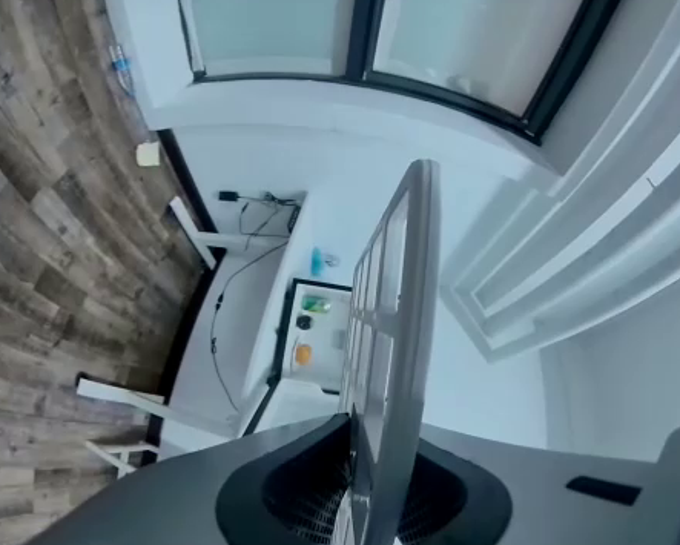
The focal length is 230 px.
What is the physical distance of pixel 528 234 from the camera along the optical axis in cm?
100.3

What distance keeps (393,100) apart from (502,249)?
963mm

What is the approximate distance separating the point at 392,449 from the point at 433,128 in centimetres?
90.8

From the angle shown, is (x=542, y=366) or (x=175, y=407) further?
(x=542, y=366)

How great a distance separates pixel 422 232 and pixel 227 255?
5.523 ft

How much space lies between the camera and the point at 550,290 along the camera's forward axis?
2.928 feet

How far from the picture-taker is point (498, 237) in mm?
1089

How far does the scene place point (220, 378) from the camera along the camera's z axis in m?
1.11

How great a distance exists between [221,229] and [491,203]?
149.1 cm

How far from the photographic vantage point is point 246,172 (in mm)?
1026

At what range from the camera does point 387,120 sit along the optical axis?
725mm

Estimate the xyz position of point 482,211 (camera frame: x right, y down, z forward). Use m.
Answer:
(0.676, -0.310, 0.990)

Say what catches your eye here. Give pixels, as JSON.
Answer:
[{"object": "shelf", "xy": [396, 335]}]

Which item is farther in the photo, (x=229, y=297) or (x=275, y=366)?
(x=229, y=297)

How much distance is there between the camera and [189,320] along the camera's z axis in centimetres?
128.2

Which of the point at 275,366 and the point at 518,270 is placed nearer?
the point at 275,366

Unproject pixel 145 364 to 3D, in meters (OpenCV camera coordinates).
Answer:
(-1.034, 0.451, 0.967)

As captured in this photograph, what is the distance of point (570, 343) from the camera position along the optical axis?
1.39 metres
